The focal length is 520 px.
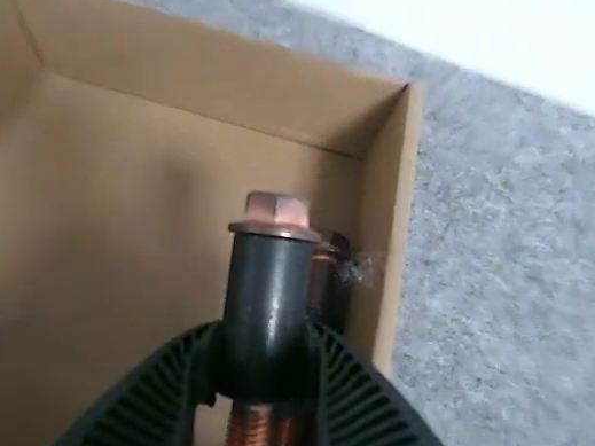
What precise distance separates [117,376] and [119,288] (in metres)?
0.03

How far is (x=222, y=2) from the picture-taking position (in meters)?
0.25

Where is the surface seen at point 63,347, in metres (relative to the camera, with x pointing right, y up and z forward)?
(-0.076, -0.041, 0.167)

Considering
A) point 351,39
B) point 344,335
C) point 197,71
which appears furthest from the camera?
point 351,39

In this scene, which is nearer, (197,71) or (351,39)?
(197,71)

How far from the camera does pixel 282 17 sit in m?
0.25

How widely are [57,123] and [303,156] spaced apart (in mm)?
98

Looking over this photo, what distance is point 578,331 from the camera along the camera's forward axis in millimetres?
202

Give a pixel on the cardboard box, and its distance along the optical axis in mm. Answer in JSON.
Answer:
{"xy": [195, 87], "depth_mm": 199}

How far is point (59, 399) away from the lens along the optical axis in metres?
0.16

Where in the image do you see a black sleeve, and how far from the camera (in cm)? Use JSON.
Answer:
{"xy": [265, 287], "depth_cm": 11.1}

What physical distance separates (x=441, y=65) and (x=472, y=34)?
0.79 inches

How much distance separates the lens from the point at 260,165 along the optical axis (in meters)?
0.21

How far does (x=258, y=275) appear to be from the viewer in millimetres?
111

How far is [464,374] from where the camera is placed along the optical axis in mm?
186

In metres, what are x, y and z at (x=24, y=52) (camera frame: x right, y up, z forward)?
(-0.100, 0.063, 0.190)

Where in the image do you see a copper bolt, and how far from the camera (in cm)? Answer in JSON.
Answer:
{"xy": [274, 213], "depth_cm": 11.2}

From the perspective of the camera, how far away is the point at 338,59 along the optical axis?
0.25 m

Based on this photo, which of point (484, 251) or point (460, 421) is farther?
point (484, 251)
